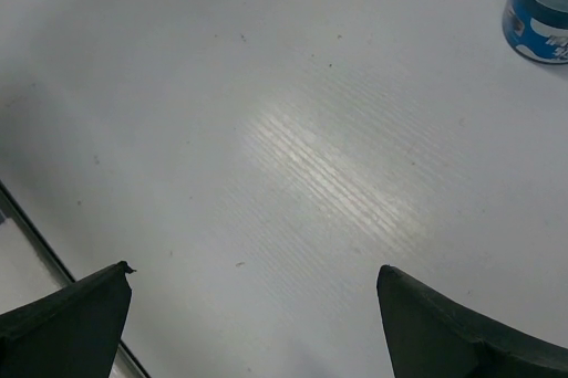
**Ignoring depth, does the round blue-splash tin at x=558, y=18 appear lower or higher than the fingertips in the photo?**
higher

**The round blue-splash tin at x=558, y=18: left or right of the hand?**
right

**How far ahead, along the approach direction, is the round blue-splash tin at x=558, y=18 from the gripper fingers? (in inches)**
5.6in

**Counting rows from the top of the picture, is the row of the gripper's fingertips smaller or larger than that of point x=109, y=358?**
smaller

